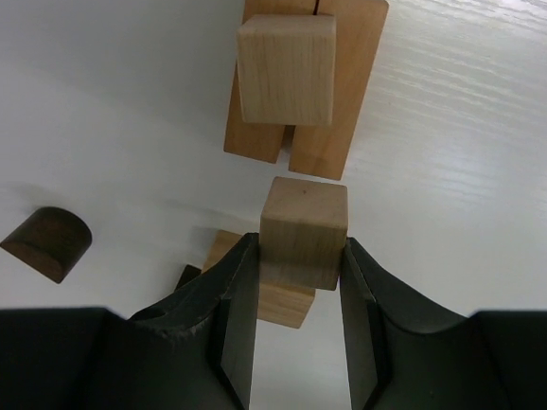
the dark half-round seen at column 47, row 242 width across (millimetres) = 34
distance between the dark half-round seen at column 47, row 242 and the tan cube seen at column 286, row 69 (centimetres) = 16.4
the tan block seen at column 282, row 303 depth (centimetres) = 19.3
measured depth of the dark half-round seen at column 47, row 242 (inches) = 7.6
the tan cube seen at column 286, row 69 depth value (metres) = 0.114
